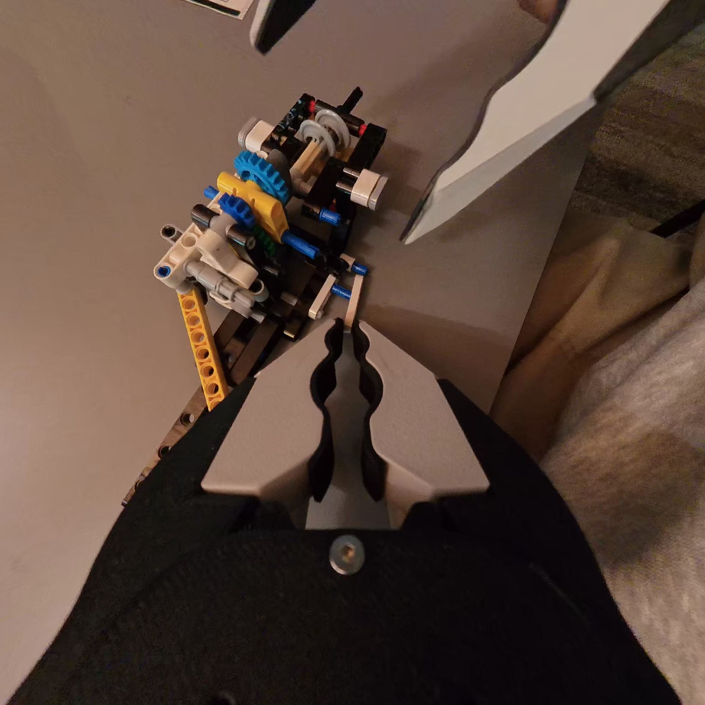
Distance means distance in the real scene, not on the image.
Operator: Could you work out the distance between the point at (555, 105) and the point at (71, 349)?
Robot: About 22.5 cm
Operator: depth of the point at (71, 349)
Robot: About 15.3 cm
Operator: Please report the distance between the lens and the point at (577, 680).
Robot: About 3.8 cm
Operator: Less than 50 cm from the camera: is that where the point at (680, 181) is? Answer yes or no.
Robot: No
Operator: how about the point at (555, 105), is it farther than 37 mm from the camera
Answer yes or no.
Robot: Yes
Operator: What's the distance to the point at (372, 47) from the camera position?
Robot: About 18.9 cm
